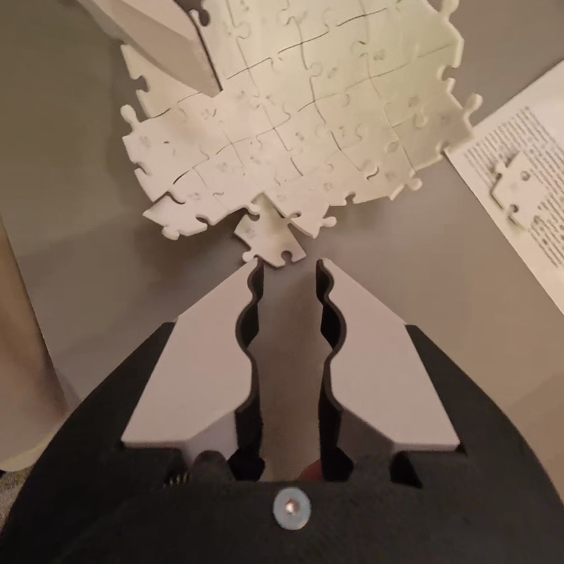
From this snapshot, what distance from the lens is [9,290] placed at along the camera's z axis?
6.47 inches

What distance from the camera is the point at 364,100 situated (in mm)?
146

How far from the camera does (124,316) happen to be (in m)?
0.16

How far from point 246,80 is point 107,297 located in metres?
0.12

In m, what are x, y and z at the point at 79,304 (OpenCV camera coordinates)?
(-0.099, 0.012, 0.156)

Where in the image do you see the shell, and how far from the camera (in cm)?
(321, 81), 15.1 cm

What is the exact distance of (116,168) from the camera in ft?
0.53

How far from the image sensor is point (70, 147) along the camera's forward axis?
16.3 cm

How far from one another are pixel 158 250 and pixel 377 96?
0.12m

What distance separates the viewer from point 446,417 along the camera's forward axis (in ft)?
0.22

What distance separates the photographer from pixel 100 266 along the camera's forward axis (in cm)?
15.8

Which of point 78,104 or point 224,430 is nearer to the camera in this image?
point 224,430

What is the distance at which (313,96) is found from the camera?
15.4 centimetres

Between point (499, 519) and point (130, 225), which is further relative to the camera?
point (130, 225)

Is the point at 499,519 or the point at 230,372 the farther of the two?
the point at 230,372

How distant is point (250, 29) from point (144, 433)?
161 mm

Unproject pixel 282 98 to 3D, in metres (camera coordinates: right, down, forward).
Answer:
(0.001, -0.088, 0.156)

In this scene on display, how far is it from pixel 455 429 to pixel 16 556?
7.9cm
